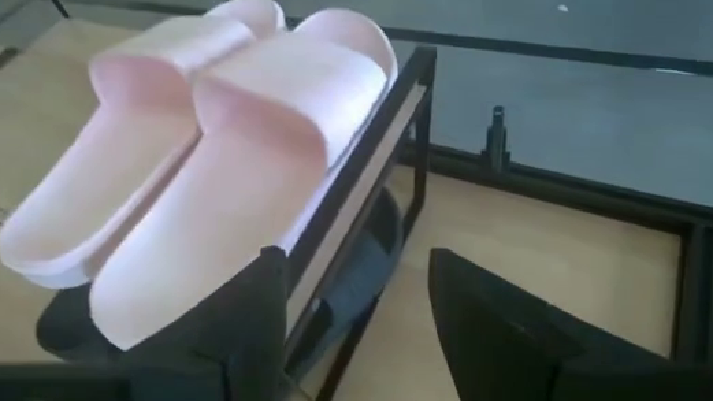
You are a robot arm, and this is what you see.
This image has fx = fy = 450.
> dist pixel <409, 216> to pixel <240, 230> (inches)? Digits only.
8.3
> Can you tell how far pixel <149, 289> is from the camera (inches)? Digits only.
8.0
> Where along the depth axis is pixel <44, 136>, counting from the camera (inches)? Digits only.
13.3
> Please tell me the depth of pixel <226, 344> as seen from the camera. Report lengths in inches. Digits only.
2.4
